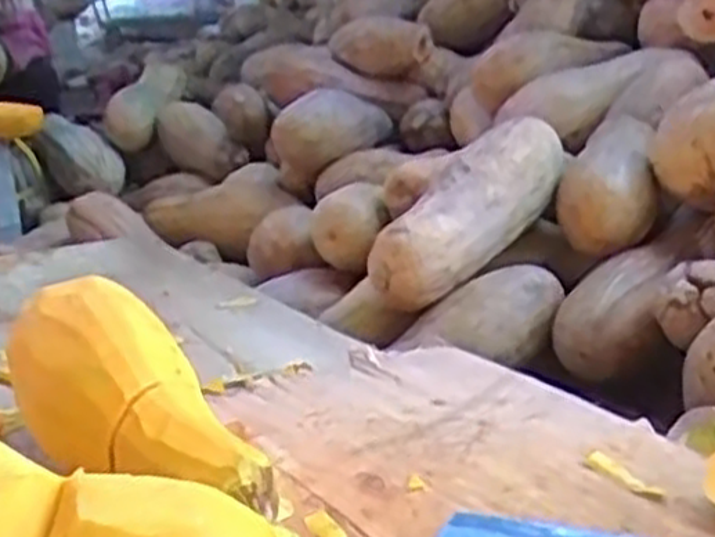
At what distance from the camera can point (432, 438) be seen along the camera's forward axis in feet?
2.50

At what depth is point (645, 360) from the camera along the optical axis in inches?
40.49

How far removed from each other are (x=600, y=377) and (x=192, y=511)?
2.207 ft

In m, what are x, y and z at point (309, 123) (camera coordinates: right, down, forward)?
(-0.090, -0.268, 1.858)

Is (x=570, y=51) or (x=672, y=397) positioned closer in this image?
(x=672, y=397)

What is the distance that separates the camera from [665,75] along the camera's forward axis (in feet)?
4.63

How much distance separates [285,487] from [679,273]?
1.644 feet

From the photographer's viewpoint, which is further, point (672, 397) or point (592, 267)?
point (592, 267)

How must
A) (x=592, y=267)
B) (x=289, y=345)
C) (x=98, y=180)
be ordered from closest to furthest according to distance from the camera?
(x=289, y=345) < (x=592, y=267) < (x=98, y=180)

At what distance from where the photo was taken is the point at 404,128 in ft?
6.58

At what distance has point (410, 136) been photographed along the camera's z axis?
6.609 feet

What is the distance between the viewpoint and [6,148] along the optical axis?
2.06 m

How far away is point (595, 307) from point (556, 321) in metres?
0.04

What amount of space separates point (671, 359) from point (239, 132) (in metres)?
1.41

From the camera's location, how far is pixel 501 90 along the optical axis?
5.293 ft

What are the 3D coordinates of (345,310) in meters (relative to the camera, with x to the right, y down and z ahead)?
(-0.014, 0.049, 1.168)

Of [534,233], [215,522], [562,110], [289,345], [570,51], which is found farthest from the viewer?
[570,51]

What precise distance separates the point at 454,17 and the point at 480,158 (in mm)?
1088

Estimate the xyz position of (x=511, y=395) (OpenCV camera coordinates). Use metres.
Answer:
(0.128, 0.105, 0.831)

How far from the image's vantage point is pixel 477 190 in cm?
115.3

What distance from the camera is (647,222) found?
3.832 ft
